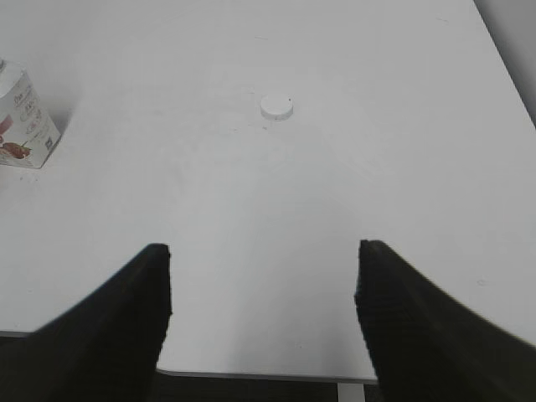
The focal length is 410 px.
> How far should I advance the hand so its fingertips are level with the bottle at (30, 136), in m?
0.288
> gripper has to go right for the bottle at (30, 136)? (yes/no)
no
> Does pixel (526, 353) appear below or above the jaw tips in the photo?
below
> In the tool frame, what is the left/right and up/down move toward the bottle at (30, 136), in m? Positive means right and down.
(-0.220, 0.048)
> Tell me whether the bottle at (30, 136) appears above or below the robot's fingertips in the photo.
above
